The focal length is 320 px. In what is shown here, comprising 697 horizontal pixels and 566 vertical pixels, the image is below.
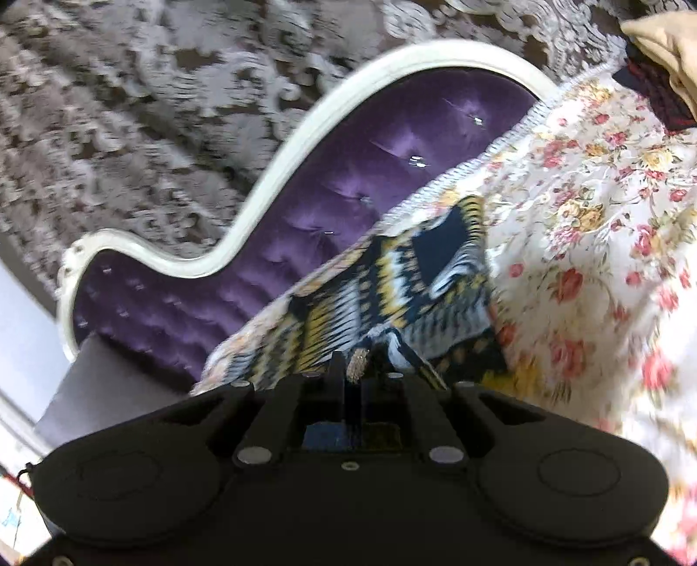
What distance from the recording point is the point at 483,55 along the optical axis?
31.7cm

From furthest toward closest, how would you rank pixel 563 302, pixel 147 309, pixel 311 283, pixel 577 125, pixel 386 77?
pixel 147 309 → pixel 311 283 → pixel 386 77 → pixel 577 125 → pixel 563 302

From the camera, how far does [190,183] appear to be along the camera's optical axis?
535 mm

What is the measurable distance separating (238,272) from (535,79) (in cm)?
61.0

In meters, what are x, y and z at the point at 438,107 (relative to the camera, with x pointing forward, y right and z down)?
(0.351, 0.107, -0.223)

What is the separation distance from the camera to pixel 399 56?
1.132 feet

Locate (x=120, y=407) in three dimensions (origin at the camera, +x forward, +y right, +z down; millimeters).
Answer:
(583, -553, 290)

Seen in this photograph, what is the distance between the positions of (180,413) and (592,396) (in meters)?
0.17

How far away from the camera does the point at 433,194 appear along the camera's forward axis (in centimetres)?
39.0

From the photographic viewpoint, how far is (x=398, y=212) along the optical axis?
42.2 cm

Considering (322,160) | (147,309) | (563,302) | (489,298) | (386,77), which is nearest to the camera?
(563,302)

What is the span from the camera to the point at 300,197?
0.47 metres

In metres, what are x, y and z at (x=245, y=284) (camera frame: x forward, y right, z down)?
(0.626, -0.216, -0.002)

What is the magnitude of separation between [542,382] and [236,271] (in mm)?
582

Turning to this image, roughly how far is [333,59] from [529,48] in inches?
11.41

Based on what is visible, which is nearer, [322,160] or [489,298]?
[489,298]

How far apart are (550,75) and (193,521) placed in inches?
20.88

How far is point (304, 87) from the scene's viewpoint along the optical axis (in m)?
0.41

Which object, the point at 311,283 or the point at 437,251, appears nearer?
the point at 437,251

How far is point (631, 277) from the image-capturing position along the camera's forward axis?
13.7cm

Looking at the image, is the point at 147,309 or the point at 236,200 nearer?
the point at 236,200

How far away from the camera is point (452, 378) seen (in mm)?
195

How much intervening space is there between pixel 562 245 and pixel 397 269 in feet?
0.55
